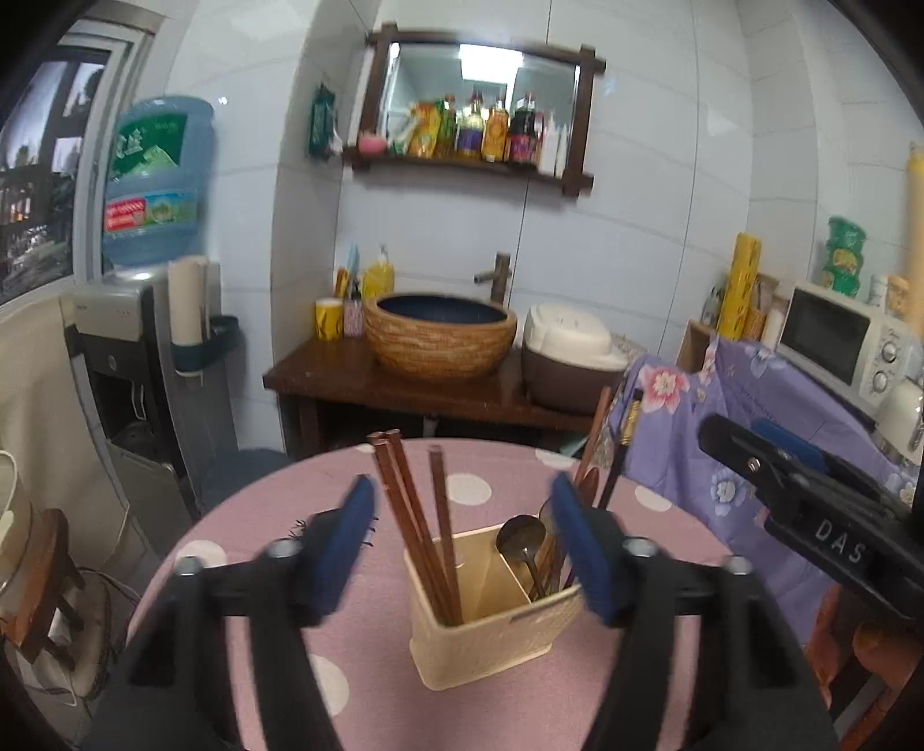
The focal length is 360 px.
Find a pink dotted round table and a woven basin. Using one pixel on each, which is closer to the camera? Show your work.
Pink dotted round table: pixel (260, 525), depth ≈ 36.7 cm
Woven basin: pixel (442, 341), depth ≈ 73.5 cm
Comparison: 36.7 < 73.5
Closer to the camera: pink dotted round table
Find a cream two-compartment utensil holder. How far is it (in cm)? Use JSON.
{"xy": [497, 624], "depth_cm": 17.9}
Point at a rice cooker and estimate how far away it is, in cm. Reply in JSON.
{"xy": [569, 364], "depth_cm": 68.2}
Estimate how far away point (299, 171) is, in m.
0.691
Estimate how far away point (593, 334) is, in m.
0.681
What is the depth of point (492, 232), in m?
1.034
